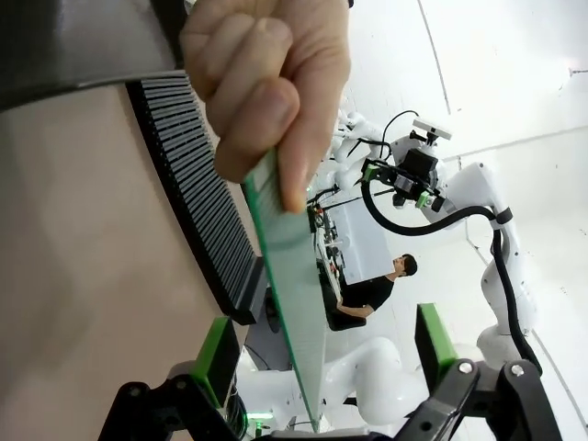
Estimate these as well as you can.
Checking: how far is pixel x=511, y=378 from my camera right now in cm? Just the number.
Answer:
7.9
distance camera pixel x=433, y=175
Answer in cm. Just the number.
Answer:
60.0
Let me know the depth of pixel x=111, y=367. Answer in cm. Just the number.
Answer:
26.4
What's the camera depth reading for pixel x=395, y=310 in cm? Just the number.
Answer:
416.8
I'd like the distance from the camera to pixel x=152, y=227. Answer in cm. Just the number.
Answer:
39.5
